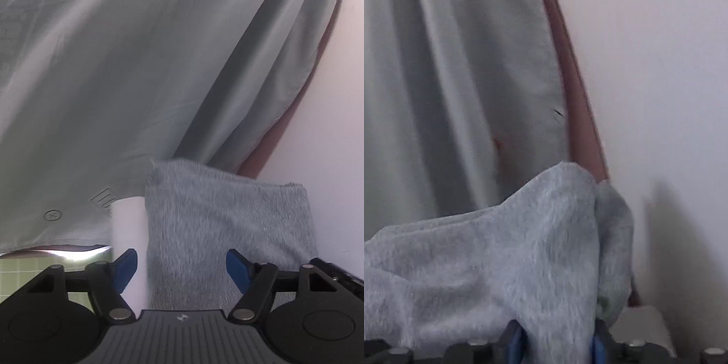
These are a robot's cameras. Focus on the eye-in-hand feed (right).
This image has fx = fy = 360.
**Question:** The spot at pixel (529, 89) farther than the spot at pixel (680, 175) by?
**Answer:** Approximately 134 mm

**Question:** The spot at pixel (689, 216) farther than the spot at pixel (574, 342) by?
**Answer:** Approximately 126 mm

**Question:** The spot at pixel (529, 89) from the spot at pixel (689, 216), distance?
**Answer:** Approximately 210 mm

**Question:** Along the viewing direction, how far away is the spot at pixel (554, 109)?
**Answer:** Approximately 376 mm

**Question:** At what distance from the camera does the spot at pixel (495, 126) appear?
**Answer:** Approximately 369 mm

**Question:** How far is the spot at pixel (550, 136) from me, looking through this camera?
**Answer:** Approximately 384 mm

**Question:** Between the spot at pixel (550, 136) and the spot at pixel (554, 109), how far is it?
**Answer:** Approximately 29 mm

